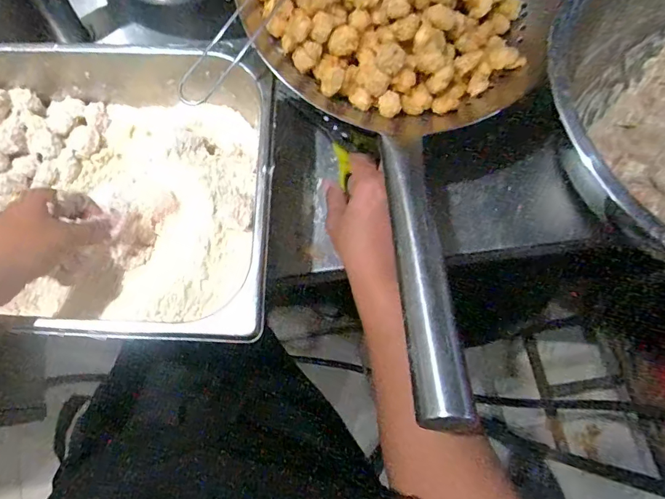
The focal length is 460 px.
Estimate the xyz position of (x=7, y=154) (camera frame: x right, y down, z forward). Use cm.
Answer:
(-31.7, -9.3, 40.8)

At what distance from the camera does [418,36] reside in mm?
409

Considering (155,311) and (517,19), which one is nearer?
(155,311)

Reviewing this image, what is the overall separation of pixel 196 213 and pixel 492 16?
12.96 inches

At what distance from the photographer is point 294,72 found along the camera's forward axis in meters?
0.42

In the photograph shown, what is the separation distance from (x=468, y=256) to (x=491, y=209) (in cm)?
5.7

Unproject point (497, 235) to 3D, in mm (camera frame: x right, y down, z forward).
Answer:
(163, -15, 485)

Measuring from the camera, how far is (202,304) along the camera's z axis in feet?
1.20

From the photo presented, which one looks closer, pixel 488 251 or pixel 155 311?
pixel 155 311

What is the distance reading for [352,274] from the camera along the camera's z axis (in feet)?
1.33

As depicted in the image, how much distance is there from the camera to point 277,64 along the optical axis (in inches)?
16.47

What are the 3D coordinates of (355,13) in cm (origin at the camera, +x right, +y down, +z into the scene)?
(2.0, -21.1, 40.8)

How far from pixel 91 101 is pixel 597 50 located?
0.52 m

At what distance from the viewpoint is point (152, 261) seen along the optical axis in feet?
1.25

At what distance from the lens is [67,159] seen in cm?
43.5

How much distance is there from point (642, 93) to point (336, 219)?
353 millimetres

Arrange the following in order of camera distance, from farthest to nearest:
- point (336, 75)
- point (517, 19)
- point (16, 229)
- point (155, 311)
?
1. point (517, 19)
2. point (336, 75)
3. point (155, 311)
4. point (16, 229)

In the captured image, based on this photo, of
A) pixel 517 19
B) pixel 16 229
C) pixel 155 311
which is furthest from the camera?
pixel 517 19

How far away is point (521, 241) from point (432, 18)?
23.1cm

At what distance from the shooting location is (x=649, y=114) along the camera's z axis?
0.49 m

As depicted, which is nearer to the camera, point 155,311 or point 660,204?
point 155,311

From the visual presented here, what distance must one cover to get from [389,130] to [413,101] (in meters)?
0.04

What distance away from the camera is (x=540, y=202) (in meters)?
0.49
